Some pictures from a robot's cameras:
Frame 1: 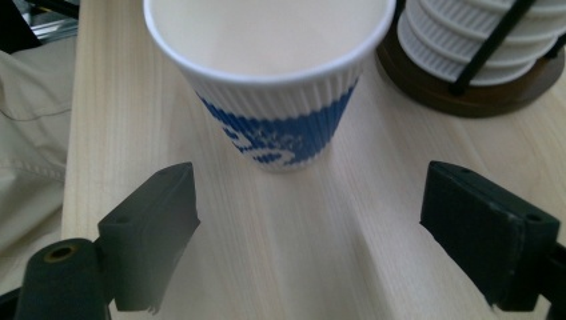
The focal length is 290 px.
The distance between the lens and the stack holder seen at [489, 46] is 12.8 cm.
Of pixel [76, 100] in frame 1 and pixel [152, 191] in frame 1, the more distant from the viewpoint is pixel [76, 100] in frame 1.
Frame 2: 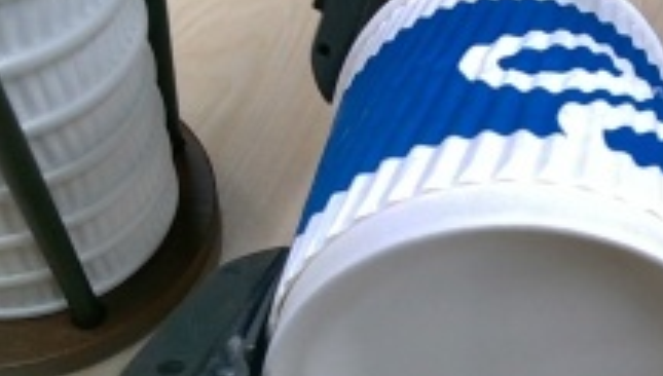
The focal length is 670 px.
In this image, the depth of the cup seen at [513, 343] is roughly 6.7 cm.
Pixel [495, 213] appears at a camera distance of 6.2 cm.
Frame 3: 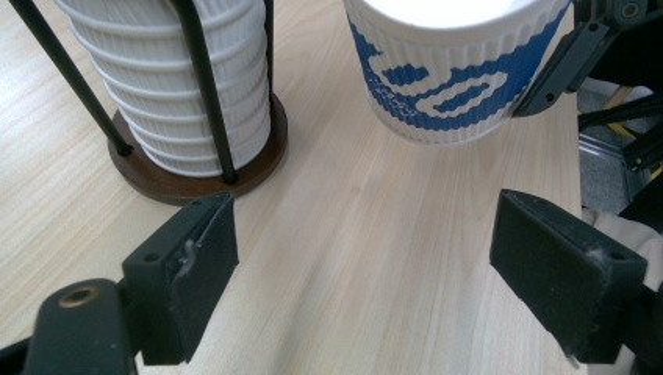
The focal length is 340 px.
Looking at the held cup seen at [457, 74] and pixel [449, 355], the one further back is pixel [449, 355].
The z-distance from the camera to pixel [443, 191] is 22.6 cm.
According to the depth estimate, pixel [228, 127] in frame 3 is 17.0 cm from the camera.
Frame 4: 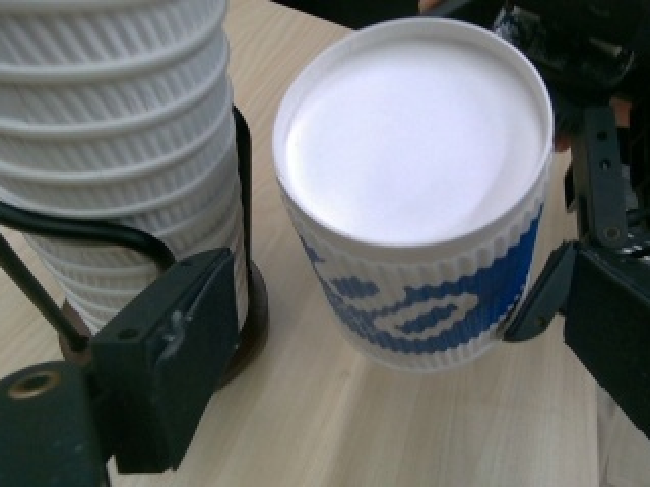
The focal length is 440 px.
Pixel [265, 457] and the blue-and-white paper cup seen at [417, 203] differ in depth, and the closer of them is the blue-and-white paper cup seen at [417, 203].
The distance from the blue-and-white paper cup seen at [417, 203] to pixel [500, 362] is 21.3 cm.
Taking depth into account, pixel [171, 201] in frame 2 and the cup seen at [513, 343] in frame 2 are 15.3 cm apart.
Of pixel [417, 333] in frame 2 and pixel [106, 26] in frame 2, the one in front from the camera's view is pixel [417, 333] in frame 2.
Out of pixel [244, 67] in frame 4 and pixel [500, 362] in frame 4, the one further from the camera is pixel [244, 67] in frame 4.
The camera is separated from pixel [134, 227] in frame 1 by 6.2 cm.
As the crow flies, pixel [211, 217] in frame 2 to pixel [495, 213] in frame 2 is 16.0 cm.
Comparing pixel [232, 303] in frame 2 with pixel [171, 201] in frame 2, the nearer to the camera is pixel [232, 303] in frame 2.
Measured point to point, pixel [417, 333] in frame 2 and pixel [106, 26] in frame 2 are 10.8 cm apart.
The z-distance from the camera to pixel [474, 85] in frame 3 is 10.6 cm.
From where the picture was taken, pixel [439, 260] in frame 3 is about 19.9 cm away.
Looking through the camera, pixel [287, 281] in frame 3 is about 18.1 cm away.
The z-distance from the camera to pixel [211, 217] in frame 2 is 21.3 cm.
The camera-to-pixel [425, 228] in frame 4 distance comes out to 8.8 cm.
